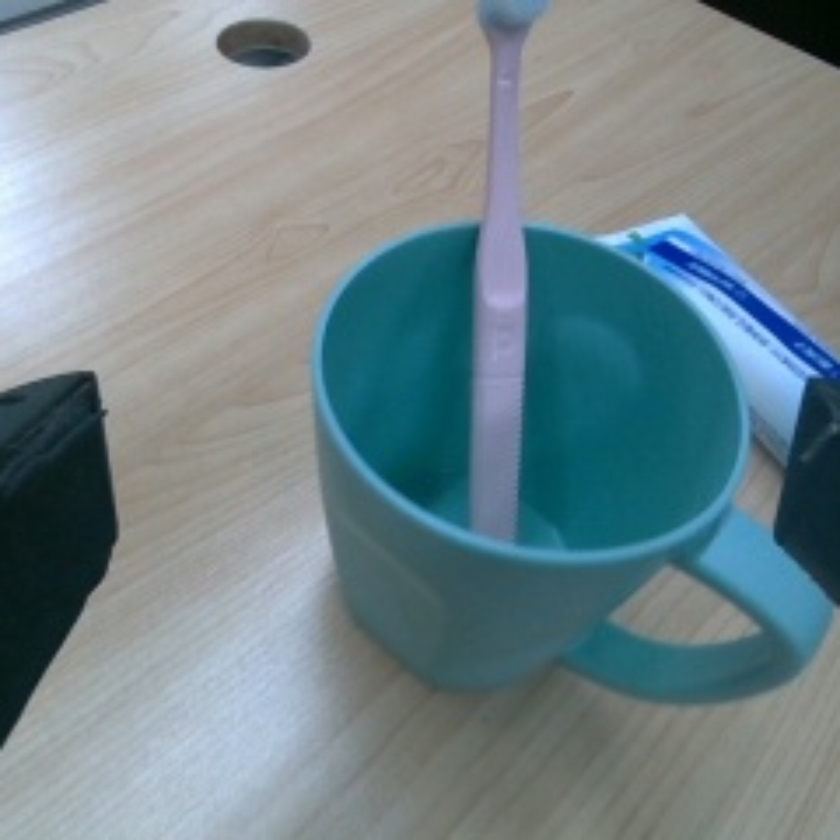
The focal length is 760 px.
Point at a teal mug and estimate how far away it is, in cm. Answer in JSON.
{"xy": [484, 607], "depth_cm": 15.0}
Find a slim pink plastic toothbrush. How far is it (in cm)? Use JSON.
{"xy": [498, 351], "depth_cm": 17.6}
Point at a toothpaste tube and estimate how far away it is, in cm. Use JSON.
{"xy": [778, 355], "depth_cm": 26.1}
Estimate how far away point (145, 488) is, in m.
0.24
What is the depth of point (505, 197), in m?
0.17
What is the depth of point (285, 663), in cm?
21.3
